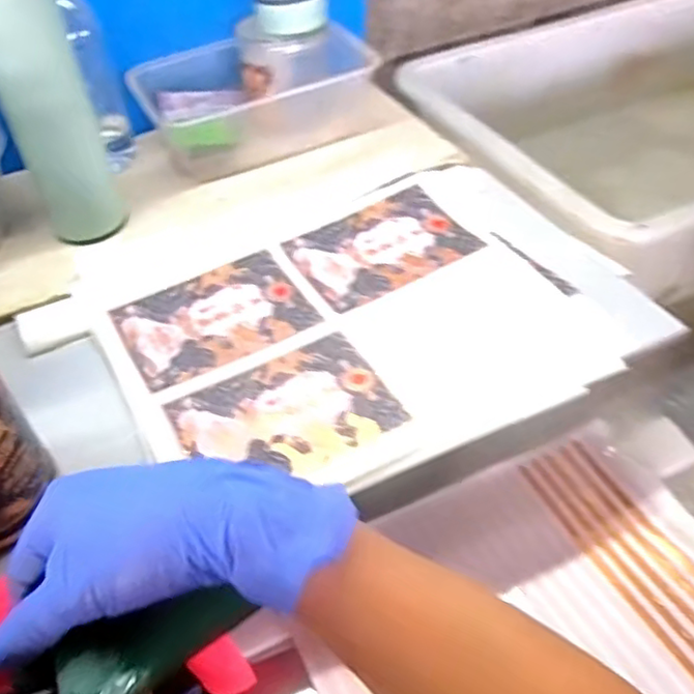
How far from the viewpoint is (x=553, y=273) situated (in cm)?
51.2

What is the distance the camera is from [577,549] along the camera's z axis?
0.50 metres

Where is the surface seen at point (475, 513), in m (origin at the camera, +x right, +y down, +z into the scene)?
(0.095, 0.127, 0.515)

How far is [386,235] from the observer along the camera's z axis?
0.55m

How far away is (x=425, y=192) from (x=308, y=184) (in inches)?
4.12

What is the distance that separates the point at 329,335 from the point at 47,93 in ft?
0.84

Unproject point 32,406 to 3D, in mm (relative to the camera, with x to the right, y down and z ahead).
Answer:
(-220, 42, 454)

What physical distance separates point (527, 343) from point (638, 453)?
0.502ft

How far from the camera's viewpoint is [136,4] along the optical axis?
1.989 feet

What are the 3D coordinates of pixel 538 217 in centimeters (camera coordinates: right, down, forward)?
(15.1, -10.2, 57.4)

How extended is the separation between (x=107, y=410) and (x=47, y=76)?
0.754 feet

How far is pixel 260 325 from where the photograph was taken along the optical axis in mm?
488

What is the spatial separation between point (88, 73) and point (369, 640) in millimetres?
555

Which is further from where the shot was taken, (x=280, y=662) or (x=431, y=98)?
(x=431, y=98)

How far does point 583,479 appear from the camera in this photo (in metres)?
0.53

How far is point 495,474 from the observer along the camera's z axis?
538 millimetres

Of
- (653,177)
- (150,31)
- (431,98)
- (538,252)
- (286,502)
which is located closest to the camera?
(286,502)

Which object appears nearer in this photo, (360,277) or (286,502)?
(286,502)

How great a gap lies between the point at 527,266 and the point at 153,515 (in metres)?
0.37

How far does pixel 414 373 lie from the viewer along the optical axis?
1.497 feet

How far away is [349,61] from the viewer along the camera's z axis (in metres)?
0.65

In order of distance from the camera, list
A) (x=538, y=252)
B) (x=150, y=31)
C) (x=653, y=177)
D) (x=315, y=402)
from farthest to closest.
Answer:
(x=653, y=177)
(x=150, y=31)
(x=538, y=252)
(x=315, y=402)

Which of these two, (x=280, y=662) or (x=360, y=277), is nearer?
(x=280, y=662)
